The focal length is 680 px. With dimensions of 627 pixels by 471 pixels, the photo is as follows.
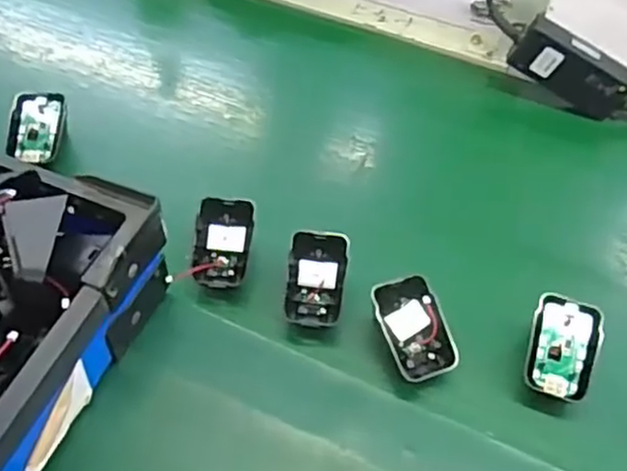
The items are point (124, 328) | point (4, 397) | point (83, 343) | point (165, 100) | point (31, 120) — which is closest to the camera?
point (4, 397)

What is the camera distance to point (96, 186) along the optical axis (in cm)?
44.5

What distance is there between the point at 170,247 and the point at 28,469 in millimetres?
221

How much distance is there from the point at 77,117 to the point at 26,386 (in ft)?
1.055

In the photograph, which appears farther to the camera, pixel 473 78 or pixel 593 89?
pixel 473 78

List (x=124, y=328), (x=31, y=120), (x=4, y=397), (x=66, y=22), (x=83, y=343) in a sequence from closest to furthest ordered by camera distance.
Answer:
(x=4, y=397), (x=83, y=343), (x=124, y=328), (x=31, y=120), (x=66, y=22)

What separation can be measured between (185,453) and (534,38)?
0.481 metres

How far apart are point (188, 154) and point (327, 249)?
0.184 metres

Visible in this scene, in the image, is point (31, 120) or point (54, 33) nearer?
point (31, 120)

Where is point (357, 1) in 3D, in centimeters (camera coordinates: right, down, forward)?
(5.2, -28.0, 78.9)

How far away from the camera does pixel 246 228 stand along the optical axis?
51.8 centimetres

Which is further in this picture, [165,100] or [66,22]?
[66,22]

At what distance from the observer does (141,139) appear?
24.15 inches

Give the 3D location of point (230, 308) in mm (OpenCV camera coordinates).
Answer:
(-62, 54, 511)

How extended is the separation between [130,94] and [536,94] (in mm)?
421

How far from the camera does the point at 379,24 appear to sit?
75.1 cm

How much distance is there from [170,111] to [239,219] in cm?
17.6

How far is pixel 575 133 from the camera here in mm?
736

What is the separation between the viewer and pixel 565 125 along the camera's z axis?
73.7 centimetres

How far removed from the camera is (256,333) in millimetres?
502

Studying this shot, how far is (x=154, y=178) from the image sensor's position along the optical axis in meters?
0.595

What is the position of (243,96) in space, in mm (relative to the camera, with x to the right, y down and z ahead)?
(-70, -138, 662)

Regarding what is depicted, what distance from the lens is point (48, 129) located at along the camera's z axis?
0.581 meters
